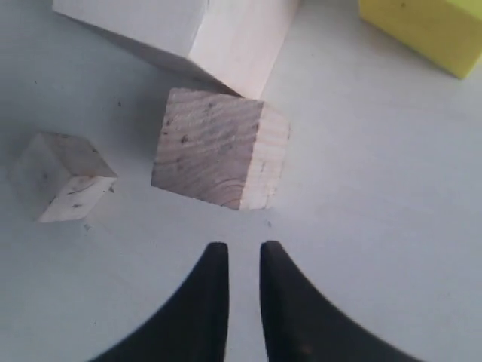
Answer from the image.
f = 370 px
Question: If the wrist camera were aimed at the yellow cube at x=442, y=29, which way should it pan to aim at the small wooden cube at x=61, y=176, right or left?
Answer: Left

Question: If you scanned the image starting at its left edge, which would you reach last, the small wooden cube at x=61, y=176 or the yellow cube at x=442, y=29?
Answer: The yellow cube

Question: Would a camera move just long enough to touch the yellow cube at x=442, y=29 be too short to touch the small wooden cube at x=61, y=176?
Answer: Yes

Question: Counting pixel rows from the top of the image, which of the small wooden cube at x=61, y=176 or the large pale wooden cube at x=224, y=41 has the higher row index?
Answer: The small wooden cube

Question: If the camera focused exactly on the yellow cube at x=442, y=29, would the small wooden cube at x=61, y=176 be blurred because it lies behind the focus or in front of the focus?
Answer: Behind the focus

